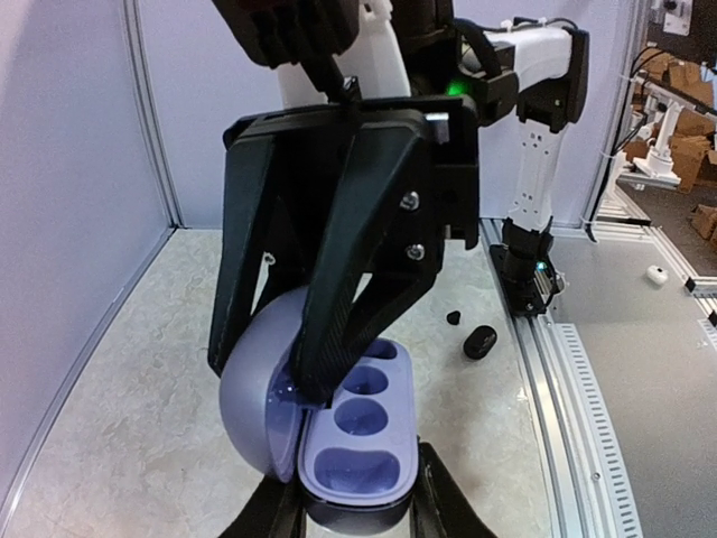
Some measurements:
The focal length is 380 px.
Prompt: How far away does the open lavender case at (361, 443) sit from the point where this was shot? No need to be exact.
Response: The depth of the open lavender case at (361, 443) is 0.08 meters.

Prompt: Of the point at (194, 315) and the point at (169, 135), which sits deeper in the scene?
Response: Of the point at (194, 315) and the point at (169, 135), the camera is farther from the point at (169, 135).

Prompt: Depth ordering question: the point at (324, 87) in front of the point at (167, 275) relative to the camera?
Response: yep

